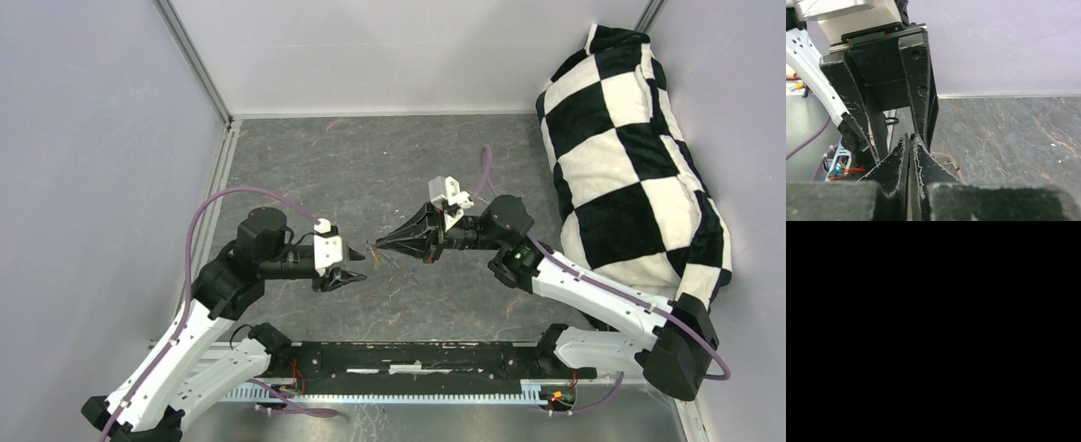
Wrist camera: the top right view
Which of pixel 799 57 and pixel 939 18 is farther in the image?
pixel 939 18

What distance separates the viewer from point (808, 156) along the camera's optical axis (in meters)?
0.547

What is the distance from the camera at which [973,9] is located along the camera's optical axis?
0.638 meters

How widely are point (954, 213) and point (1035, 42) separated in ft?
2.467

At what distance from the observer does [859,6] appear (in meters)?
0.136

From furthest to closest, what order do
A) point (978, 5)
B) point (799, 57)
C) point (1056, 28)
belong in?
point (1056, 28) > point (978, 5) > point (799, 57)

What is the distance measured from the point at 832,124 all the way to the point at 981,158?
391mm

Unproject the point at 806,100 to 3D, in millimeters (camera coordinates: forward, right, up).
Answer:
(715, -393, 31)

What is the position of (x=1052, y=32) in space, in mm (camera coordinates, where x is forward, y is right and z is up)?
(682, 319, 211)

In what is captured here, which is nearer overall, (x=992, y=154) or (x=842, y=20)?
(x=842, y=20)

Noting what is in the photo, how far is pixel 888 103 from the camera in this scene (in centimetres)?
24.2

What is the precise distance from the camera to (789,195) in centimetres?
3.1

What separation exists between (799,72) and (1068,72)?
0.735 m

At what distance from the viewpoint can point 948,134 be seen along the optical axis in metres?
0.606

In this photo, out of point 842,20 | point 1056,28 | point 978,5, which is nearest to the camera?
point 842,20

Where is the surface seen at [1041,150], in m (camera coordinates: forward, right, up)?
(0.568, 0.243, -0.091)

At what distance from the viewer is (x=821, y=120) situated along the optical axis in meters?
0.647

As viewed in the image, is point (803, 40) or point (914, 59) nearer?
point (914, 59)

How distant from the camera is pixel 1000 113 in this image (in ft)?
2.185

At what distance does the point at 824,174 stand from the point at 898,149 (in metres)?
0.470

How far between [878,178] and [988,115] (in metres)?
0.604

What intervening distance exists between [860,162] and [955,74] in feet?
1.339

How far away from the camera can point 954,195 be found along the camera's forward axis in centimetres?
3.3
